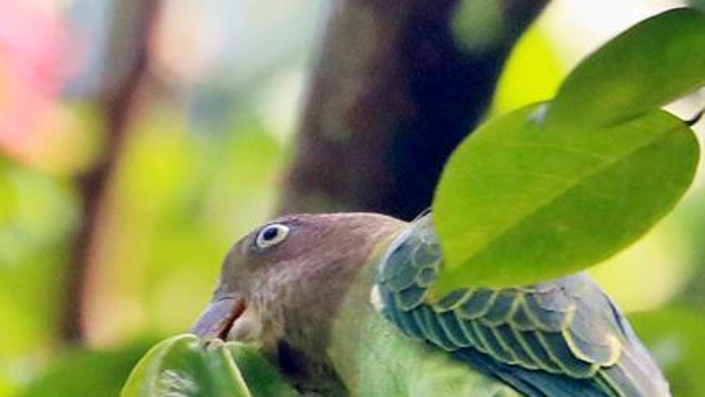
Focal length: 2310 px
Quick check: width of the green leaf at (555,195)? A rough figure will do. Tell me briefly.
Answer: The estimated width of the green leaf at (555,195) is 4 cm.
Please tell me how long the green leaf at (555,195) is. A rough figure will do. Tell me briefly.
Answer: The true length of the green leaf at (555,195), not its pixel size, is 6 cm.
